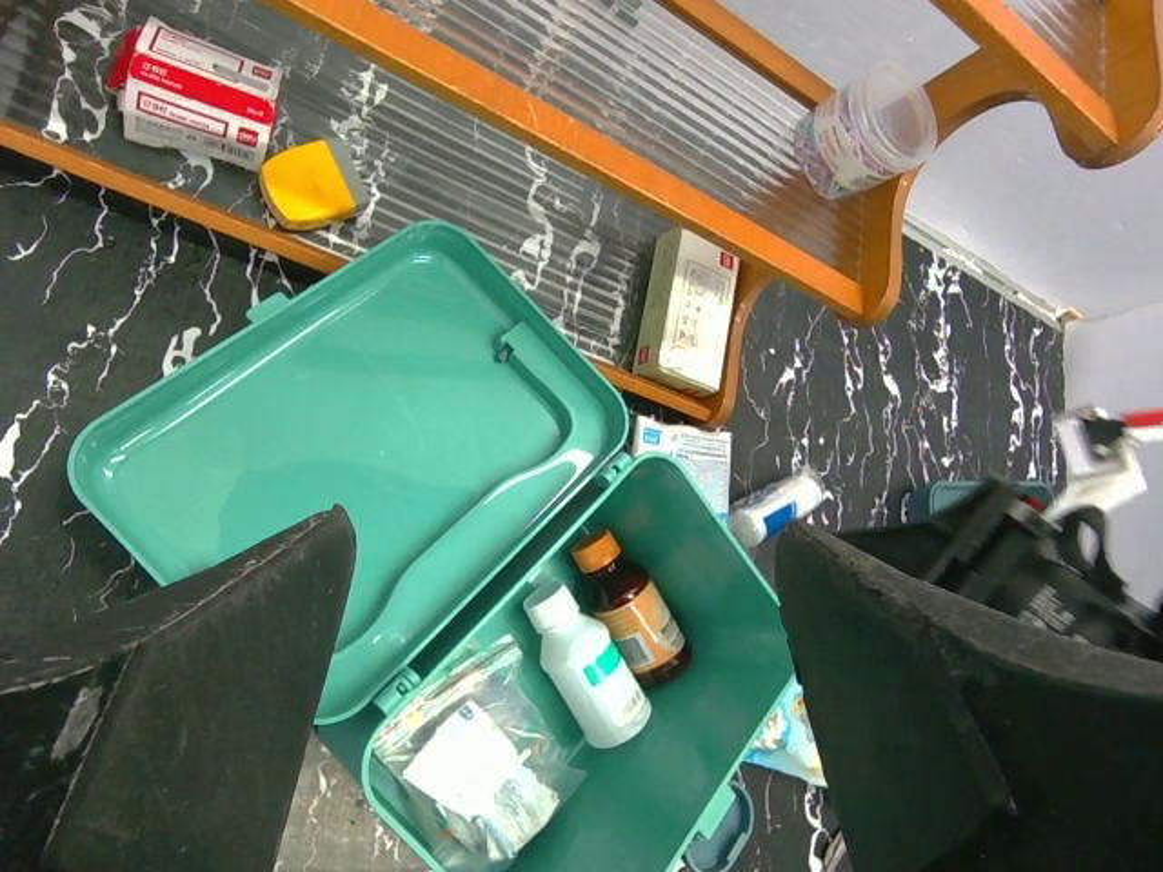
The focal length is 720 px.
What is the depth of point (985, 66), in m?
0.386
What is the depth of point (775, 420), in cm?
59.4
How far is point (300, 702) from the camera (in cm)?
12.2
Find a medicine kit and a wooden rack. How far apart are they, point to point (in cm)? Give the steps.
Medicine kit: pixel (409, 395), depth ≈ 35.5 cm
Wooden rack: pixel (1076, 55), depth ≈ 32.5 cm
Offset across the image ≈ 35.0 cm
Depth offset = 35.5 - 32.5 = 3.0 cm
Distance = √(offset across the image² + depth offset²) = √(35.0² + 3.0²) = 35.1 cm
